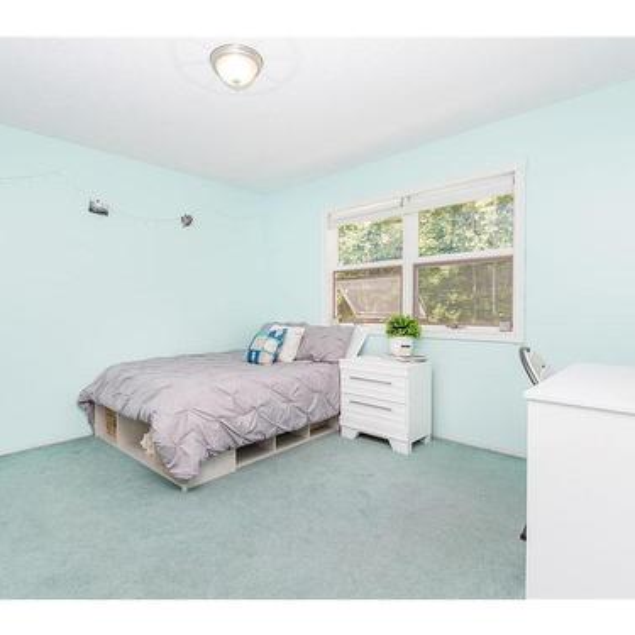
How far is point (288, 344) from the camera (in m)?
3.498
